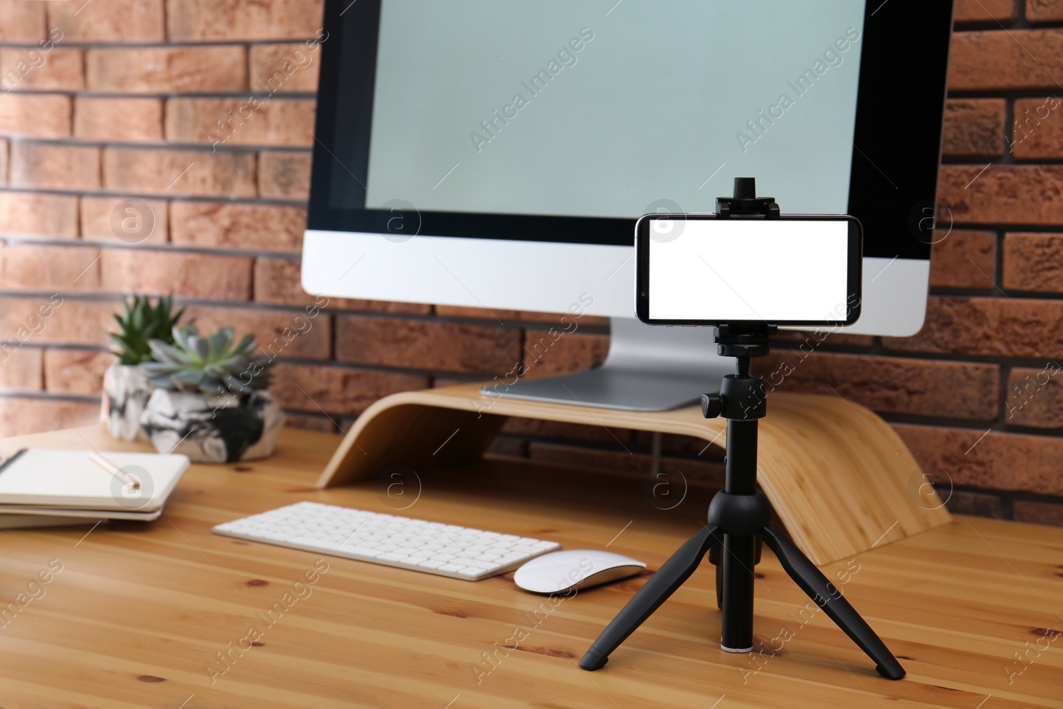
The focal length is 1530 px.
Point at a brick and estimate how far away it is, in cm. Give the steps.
Location: (887, 382)
Edge pixels: (754, 365), (998, 395)
Span in pixels = √((998 - 754)² + (395 - 365)²) = 246 px
Actual span ≈ 23.3 cm
Depth = focal length · actual span / span in pixels = 1530 · 23.3 / 246 = 144.9 cm
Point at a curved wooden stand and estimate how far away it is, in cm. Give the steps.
Location: (797, 456)
Edge pixels: (355, 422), (942, 503)
Span in pixels = √((942 - 355)² + (503 - 422)²) = 593 px
Actual span ≈ 49.8 cm
Depth = focal length · actual span / span in pixels = 1530 · 49.8 / 593 = 128.5 cm
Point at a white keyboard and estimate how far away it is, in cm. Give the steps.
Location: (387, 540)
Edge pixels: (215, 527), (559, 547)
Span in pixels = √((559 - 215)² + (547 - 527)²) = 345 px
Actual span ≈ 26.7 cm
Depth = focal length · actual span / span in pixels = 1530 · 26.7 / 345 = 118.4 cm
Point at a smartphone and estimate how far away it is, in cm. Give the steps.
Location: (747, 269)
Edge pixels: (635, 269), (860, 271)
Span in pixels = √((860 - 635)² + (271 - 269)²) = 225 px
Actual span ≈ 13.6 cm
Depth = focal length · actual span / span in pixels = 1530 · 13.6 / 225 = 92.5 cm
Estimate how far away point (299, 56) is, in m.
1.737
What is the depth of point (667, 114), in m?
1.261
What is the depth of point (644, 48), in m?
1.269
